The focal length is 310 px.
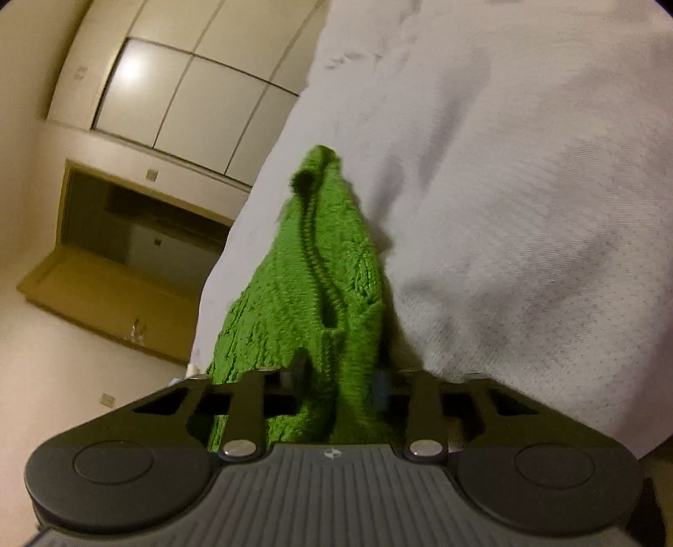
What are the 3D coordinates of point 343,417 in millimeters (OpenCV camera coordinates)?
(3, 50, 113)

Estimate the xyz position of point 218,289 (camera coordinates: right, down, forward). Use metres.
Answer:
(-0.328, 0.005, 0.834)

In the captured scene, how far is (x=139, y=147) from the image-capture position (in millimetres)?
1806

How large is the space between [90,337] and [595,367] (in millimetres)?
2428

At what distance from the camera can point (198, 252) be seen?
3.229 metres

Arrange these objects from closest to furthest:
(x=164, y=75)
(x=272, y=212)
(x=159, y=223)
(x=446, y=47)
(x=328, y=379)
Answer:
(x=328, y=379) → (x=446, y=47) → (x=272, y=212) → (x=164, y=75) → (x=159, y=223)

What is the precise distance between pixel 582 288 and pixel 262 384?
0.096m

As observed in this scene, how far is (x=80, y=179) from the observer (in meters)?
2.127

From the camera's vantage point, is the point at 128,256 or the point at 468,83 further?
the point at 128,256

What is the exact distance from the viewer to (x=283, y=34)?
161.1 centimetres

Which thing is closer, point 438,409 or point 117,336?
point 438,409

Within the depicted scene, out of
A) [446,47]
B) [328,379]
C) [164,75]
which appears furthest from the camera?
[164,75]

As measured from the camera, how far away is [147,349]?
1.861 metres

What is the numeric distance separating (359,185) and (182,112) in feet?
7.373

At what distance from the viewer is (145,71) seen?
1.514 metres

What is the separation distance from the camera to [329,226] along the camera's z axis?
0.633 ft

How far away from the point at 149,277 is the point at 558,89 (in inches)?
112.27

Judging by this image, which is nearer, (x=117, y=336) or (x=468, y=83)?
(x=468, y=83)

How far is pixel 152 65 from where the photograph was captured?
1.507m

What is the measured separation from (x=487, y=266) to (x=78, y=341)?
7.807 ft

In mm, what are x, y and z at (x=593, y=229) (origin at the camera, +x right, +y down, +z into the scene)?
(71, -16, 64)

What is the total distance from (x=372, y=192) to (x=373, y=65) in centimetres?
32.8

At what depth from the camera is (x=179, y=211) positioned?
3.129 metres
